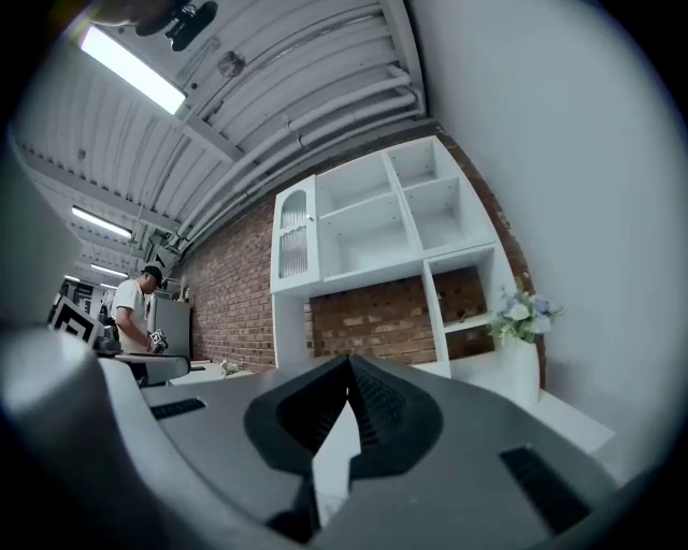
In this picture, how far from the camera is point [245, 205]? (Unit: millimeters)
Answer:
roughly 1789 millimeters
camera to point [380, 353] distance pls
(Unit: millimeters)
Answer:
roughly 786 millimeters
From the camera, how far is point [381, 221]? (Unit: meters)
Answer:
roughly 0.828 meters
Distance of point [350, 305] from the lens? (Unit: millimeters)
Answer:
roughly 914 millimeters
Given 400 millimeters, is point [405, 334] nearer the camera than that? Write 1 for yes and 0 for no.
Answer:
0
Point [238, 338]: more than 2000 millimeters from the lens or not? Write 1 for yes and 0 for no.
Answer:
0
